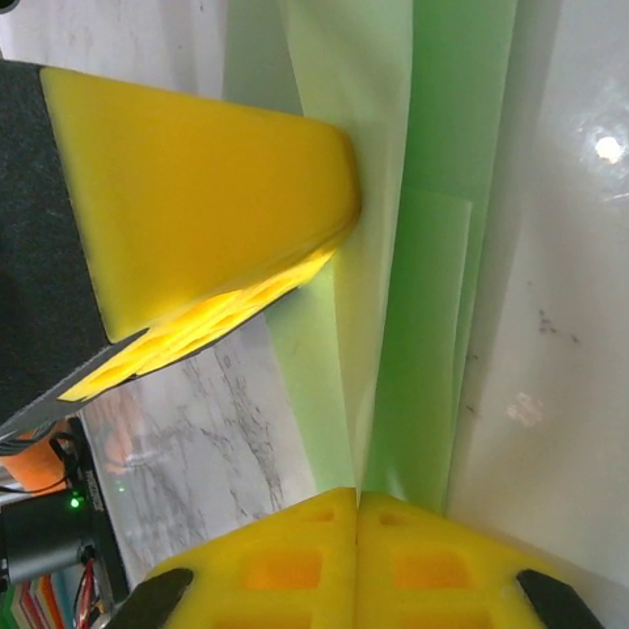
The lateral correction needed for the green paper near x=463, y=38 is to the right.
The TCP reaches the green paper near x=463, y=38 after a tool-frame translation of 14 mm to the right, 77 mm up and 11 mm forward.
